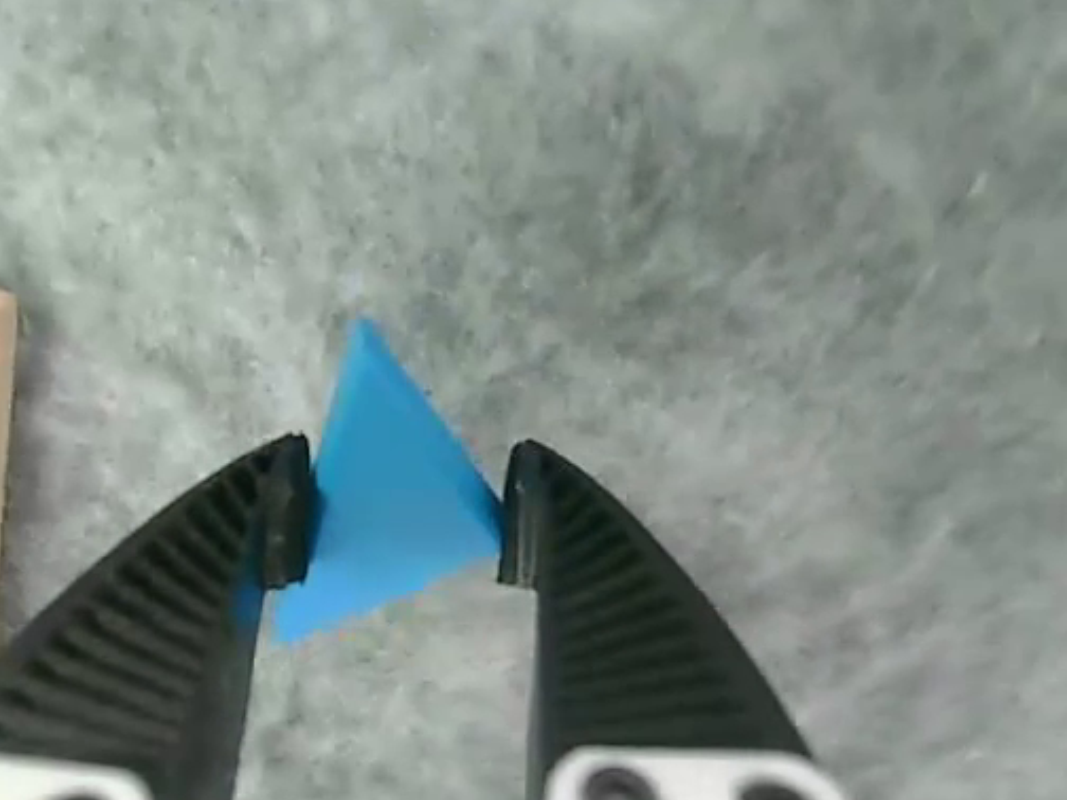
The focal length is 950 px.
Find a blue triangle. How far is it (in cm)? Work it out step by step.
Pixel: (384, 481)
Opposite edges: (313, 478), (501, 529)
Size in the image = sqrt((501 - 313)^2 + (529 - 478)^2) = 195 px
True size: about 2.5 cm
Depth = focal length * true size / size in the image = 950 * 2.5 / 195 = 12.2 cm
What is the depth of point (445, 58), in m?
0.13
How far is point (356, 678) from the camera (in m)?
0.18
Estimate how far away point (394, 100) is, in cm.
13.3
